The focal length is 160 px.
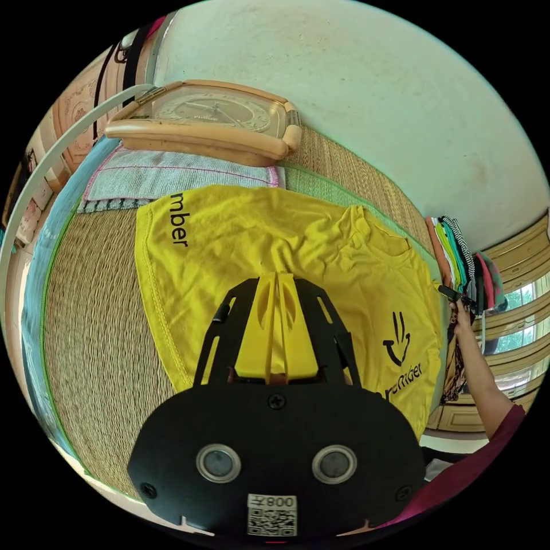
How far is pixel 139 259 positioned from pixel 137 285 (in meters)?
0.03

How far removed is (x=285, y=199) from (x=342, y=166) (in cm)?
33.0

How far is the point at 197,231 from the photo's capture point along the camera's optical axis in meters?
0.20

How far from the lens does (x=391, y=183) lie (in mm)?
544

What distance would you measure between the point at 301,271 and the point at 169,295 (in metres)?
0.18

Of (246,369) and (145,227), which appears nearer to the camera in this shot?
(246,369)

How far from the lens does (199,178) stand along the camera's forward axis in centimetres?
19.6

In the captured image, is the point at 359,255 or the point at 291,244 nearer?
the point at 291,244

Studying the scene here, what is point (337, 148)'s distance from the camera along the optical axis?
432mm

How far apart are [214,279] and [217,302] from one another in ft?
0.10

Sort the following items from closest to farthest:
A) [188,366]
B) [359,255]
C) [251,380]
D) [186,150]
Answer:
[251,380]
[188,366]
[186,150]
[359,255]

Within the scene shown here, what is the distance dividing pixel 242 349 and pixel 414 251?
632 mm

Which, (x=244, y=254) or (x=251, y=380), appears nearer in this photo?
(x=251, y=380)

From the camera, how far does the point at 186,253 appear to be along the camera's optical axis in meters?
0.19

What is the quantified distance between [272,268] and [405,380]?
1.491 ft

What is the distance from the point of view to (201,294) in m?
0.19

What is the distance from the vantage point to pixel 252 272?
216 millimetres

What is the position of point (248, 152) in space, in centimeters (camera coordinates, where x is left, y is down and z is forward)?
(4.7, -20.8, 21.1)

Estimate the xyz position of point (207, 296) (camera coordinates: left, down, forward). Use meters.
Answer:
(0.085, 0.020, 0.187)

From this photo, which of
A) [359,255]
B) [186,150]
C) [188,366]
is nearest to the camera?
[188,366]

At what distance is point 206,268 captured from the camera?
19.4 cm

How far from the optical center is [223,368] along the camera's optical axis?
6.2cm

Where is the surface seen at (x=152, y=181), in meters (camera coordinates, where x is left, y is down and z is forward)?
(0.184, -0.146, 0.168)
